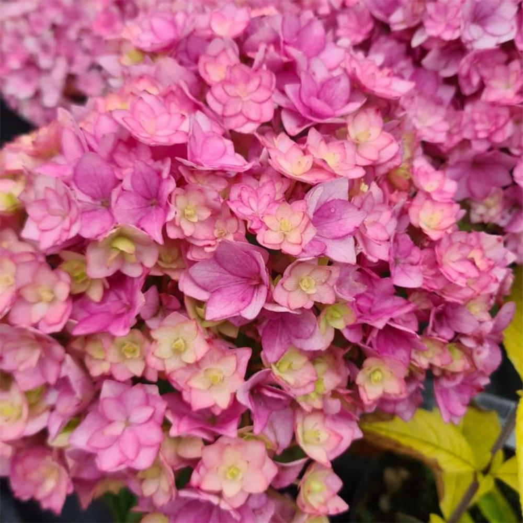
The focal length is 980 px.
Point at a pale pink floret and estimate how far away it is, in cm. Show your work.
Position in the image: (123, 427)
Edge pixels: (95, 462), (156, 387)
Apparent span = √((156 − 95)² + (462 − 387)²) = 97 px
True span ≈ 3.6 cm
Distance = focal length × true span ÷ apparent span = 980 × 3.6 ÷ 97 = 36.4 cm
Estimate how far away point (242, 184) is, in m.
0.366
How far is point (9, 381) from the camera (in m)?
0.383
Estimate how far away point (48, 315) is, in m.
0.363
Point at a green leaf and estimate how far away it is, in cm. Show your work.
Position in the image: (423, 440)
Edge pixels: (360, 422), (474, 455)
Apparent span = √((474 − 360)² + (455 − 422)²) = 119 px
True span ≈ 5.5 cm
Distance = focal length × true span ÷ apparent span = 980 × 5.5 ÷ 119 = 45.3 cm
